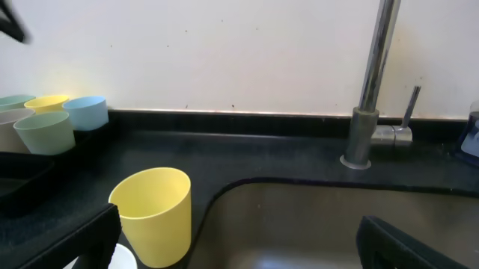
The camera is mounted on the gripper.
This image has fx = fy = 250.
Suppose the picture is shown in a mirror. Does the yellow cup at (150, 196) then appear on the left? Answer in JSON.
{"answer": "no"}

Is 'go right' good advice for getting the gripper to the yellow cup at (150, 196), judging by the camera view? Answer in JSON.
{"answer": "no"}

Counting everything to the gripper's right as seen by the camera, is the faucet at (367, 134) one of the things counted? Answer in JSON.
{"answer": "yes"}

